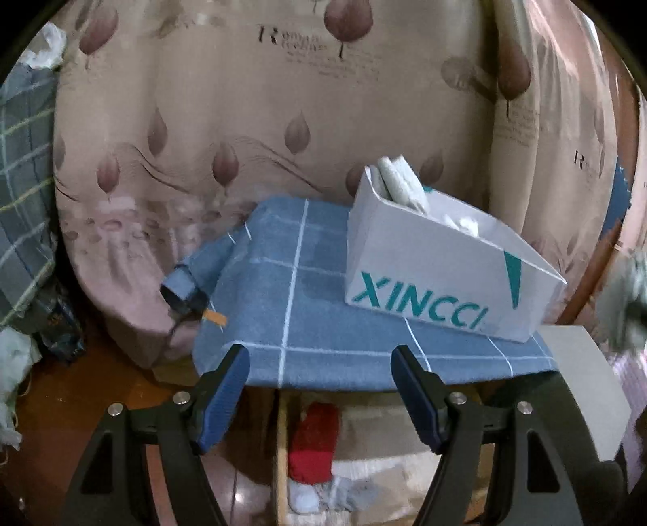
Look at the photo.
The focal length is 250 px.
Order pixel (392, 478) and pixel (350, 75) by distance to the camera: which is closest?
pixel (392, 478)

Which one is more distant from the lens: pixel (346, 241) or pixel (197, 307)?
pixel (197, 307)

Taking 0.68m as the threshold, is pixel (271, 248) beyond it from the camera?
No.

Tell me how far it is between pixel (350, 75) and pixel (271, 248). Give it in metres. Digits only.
0.360

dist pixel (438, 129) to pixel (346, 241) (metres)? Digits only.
0.315

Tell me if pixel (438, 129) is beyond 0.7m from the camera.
No.

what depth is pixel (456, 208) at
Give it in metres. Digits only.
0.387

